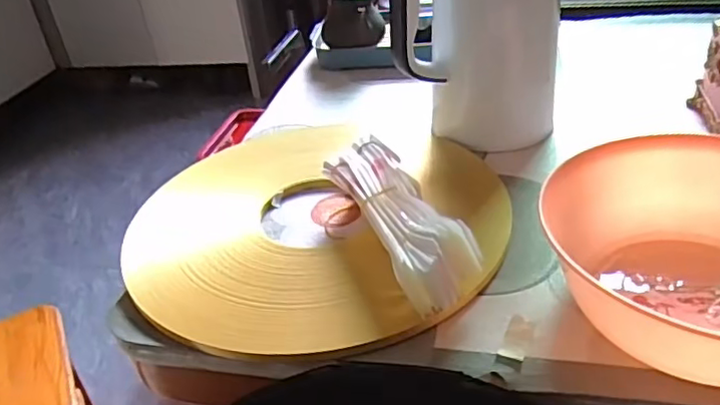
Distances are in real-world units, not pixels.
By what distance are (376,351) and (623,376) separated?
18.0 centimetres

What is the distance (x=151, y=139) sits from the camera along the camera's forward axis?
2.175 metres

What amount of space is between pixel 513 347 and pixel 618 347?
0.242 ft

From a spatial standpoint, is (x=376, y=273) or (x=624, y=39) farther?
(x=624, y=39)

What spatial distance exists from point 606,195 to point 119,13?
2.176 meters

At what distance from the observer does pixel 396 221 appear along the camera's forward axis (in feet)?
1.659

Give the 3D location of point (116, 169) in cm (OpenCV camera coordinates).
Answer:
(-79.5, -10.7, 200.4)

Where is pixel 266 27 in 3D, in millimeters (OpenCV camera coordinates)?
(-354, -660, 2312)

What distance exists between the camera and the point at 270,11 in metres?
2.295

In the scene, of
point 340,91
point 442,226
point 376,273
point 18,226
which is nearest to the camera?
point 442,226

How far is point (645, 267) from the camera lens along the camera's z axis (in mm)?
527

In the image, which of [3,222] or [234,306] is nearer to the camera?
[234,306]

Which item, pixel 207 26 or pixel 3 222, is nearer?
pixel 3 222

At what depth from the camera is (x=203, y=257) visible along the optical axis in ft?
1.910

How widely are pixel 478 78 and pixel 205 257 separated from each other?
0.359 meters

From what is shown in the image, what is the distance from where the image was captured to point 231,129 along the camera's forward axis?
1.246 meters

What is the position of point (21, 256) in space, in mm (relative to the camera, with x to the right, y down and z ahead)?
(-898, 142, 1625)

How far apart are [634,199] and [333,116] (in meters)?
0.405

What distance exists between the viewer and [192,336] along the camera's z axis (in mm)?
503

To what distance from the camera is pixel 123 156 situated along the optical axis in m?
2.079

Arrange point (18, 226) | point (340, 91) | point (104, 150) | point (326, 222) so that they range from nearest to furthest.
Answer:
point (326, 222) < point (340, 91) < point (18, 226) < point (104, 150)

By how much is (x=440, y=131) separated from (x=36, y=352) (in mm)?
680

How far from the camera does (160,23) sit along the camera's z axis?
7.456ft
